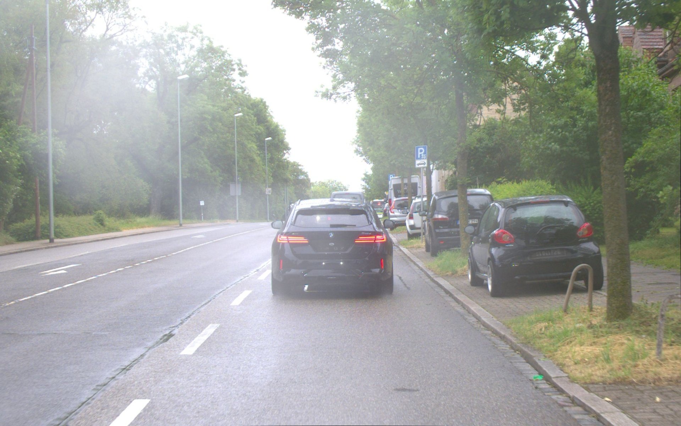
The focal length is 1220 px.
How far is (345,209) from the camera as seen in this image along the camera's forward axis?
17822mm

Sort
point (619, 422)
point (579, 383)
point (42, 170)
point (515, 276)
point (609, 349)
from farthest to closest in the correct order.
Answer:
1. point (42, 170)
2. point (515, 276)
3. point (609, 349)
4. point (579, 383)
5. point (619, 422)

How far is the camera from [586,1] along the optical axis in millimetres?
12167

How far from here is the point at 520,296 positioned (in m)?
18.1

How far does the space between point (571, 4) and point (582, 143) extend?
63.9ft

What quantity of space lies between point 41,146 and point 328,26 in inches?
1131

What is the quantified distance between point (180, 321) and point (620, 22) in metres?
6.67

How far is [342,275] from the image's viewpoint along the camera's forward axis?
1774 cm

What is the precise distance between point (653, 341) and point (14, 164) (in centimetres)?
3990

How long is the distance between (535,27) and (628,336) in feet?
10.3

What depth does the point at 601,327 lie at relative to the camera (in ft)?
40.0

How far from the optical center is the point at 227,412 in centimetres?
868

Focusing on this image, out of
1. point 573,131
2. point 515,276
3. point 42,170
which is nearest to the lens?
point 515,276

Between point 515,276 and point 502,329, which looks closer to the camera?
point 502,329

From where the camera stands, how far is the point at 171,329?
1437cm

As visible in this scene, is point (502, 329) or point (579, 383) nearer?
point (579, 383)

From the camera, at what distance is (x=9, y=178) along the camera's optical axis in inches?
1883

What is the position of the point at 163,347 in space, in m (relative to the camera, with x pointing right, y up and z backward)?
(-1.81, -1.42, -12.60)

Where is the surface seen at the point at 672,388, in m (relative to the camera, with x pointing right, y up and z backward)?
(2.56, -1.37, -9.30)

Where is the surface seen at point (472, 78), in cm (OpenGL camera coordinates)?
(275, 266, -2495)

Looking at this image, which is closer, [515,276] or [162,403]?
[162,403]

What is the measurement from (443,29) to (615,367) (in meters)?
14.8

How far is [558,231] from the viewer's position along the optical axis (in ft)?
58.1
